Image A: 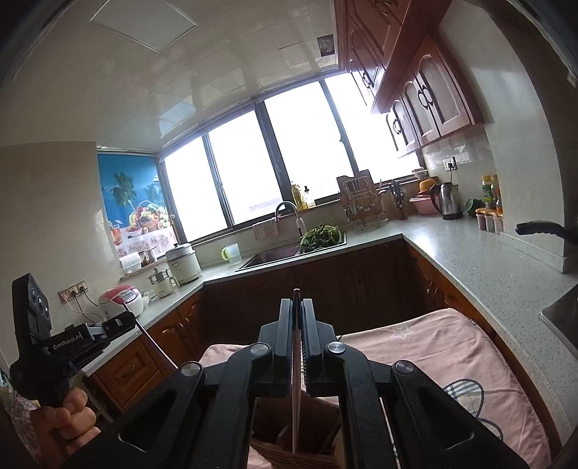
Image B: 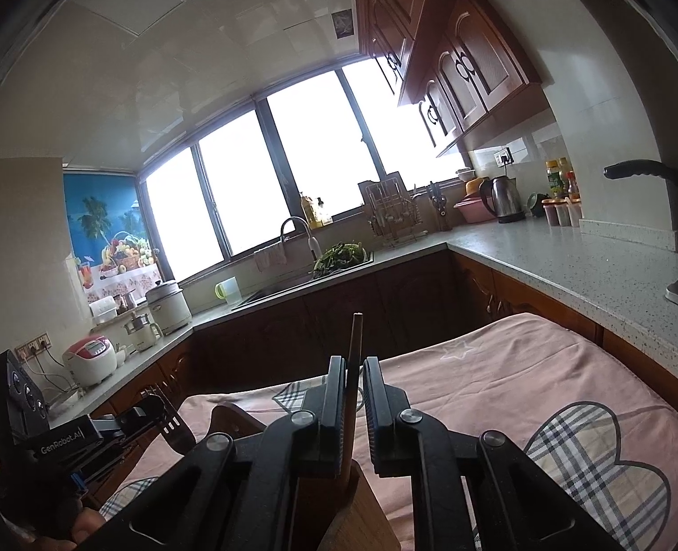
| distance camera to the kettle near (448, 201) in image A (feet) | 3.6 |
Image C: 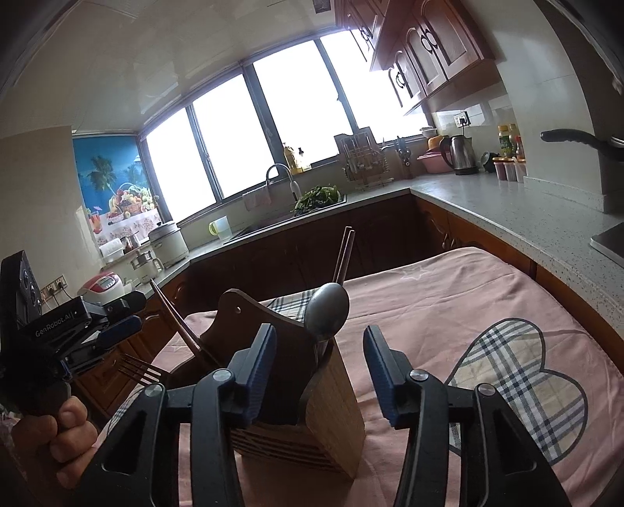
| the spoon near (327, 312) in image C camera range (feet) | 0.4 |
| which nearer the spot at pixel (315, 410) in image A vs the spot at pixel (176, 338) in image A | spot at pixel (315, 410) in image A |
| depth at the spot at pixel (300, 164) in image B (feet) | 6.4 |
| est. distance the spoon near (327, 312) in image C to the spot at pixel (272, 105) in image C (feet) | 7.0 |
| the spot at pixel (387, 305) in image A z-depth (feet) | 4.3 |
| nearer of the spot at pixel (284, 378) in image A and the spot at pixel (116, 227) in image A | spot at pixel (284, 378) in image A |
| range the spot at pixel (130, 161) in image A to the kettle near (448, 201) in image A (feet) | 9.3 |
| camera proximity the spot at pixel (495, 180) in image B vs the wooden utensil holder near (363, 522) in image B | wooden utensil holder near (363, 522) in image B |
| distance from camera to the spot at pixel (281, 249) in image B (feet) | 6.0 |
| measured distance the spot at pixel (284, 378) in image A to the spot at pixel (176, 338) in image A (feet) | 4.7 |
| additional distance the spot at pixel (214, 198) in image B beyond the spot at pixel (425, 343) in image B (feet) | 2.6 |
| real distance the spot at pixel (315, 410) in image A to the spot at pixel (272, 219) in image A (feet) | 5.8 |
